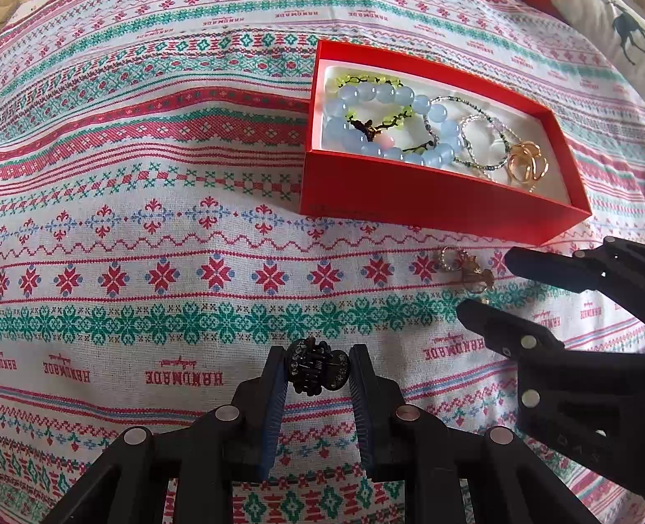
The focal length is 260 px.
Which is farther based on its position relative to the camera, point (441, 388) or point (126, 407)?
point (441, 388)

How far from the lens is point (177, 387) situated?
0.129m

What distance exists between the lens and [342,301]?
0.533ft

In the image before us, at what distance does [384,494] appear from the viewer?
4.93 inches

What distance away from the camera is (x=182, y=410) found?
126mm

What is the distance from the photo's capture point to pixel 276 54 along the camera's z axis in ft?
0.675

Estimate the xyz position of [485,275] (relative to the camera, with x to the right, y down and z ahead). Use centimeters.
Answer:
(10.8, 0.8, 17.9)

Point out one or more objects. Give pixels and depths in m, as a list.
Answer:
- patterned cloth [155, 241]: 0.147 m
- red box [425, 199]: 0.156 m

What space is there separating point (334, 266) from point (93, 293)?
140 mm

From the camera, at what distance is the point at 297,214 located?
0.582 feet

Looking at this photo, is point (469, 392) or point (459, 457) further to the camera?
point (469, 392)

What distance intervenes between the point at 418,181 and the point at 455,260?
68 millimetres

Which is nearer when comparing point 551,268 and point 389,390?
point 389,390

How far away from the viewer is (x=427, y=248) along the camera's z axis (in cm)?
18.1

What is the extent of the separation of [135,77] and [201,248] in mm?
168

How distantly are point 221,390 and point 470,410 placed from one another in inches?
5.65

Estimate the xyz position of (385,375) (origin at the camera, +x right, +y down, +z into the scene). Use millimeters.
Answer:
(34, 61, 151)

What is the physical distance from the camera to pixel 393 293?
168 millimetres
